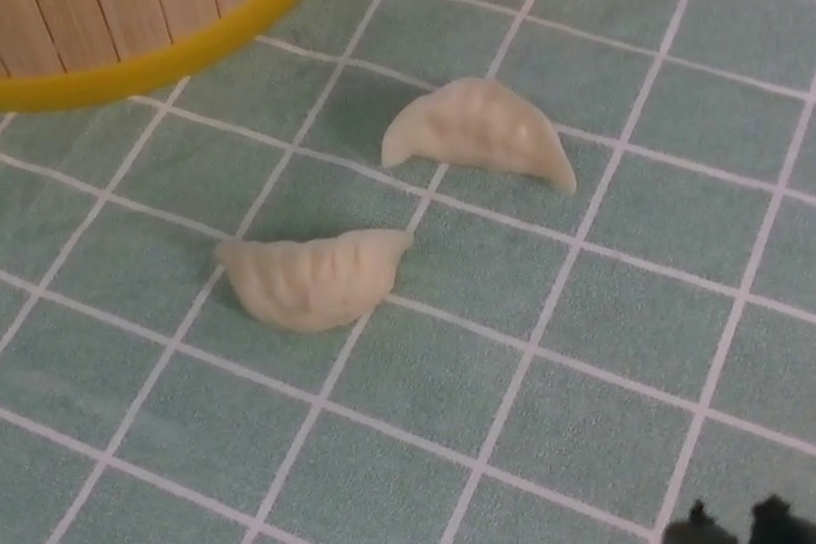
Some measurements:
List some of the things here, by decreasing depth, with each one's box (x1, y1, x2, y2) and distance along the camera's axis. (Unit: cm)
- beige dumpling: [381, 77, 577, 195]; 33.2 cm
- beige dumpling: [216, 229, 413, 333]; 30.8 cm

